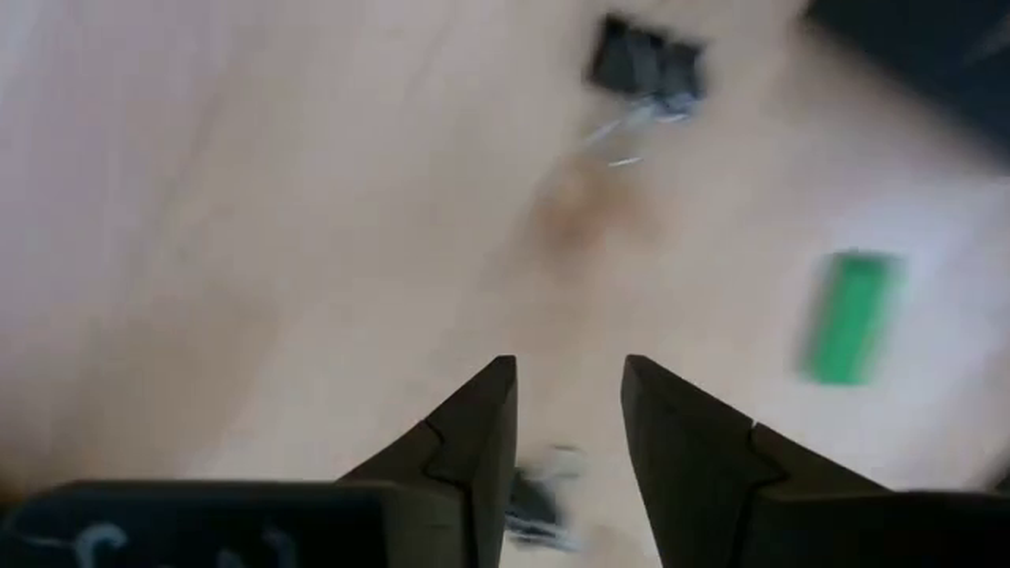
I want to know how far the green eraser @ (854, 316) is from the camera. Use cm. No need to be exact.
19cm
